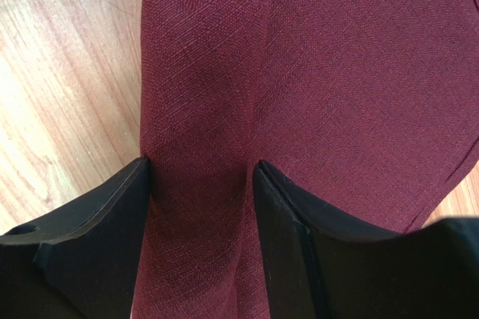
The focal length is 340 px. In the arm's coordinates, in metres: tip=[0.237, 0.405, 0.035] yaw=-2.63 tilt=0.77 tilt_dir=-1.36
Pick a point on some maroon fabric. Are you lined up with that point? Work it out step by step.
Maroon fabric: at (340, 62)
Going straight down, the gripper lands at: (200, 167)
Error right in the image ≈ 0.079 m
Error up in the image ≈ 0.046 m
Image right, in the arm's axes = (cos(yaw), sin(yaw)) = (cos(-2.63), sin(-2.63)) = (-0.872, -0.490)
Image up, in the arm's axes = (-sin(yaw), cos(yaw)) = (0.490, -0.872)
Move = error right * image right + error up * image up = 0.079 * (-0.872, -0.490) + 0.046 * (0.490, -0.872) = (-0.046, -0.079) m
Target = tip + move = (0.237, 0.405) + (-0.046, -0.079) = (0.191, 0.326) m
Length of the move = sqrt((-0.046)^2 + (-0.079)^2) = 0.091 m
Lined up (within 0.02 m)? 0.091 >= 0.02, so no
